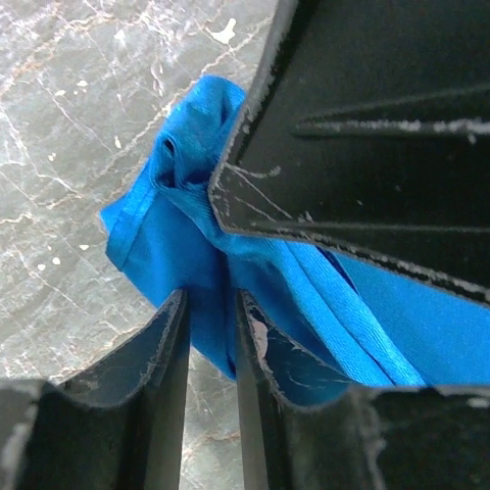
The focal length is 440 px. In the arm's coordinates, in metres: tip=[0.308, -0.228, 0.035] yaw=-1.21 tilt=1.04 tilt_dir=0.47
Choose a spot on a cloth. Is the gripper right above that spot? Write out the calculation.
Cloth: at (397, 332)
Where the gripper would land: (213, 301)
Gap right in the image ≈ 0.064 m
Gap up in the image ≈ -0.011 m
Image right, in the arm's axes = (cos(yaw), sin(yaw)) = (cos(-1.21), sin(-1.21)) = (0.353, -0.936)
Image up, in the arm's axes = (-sin(yaw), cos(yaw)) = (0.936, 0.353)
Move = gap right × image right + gap up × image up = 0.064 × (0.353, -0.936) + (-0.011) × (0.936, 0.353) = (0.012, -0.064) m
New position = tip + move = (0.308, -0.228) + (0.012, -0.064) = (0.320, -0.292) m
Distance to move = √(0.012² + (-0.064)²) = 0.065 m
Lined up (within 0.02 m)? 0.065 ≥ 0.02, so no
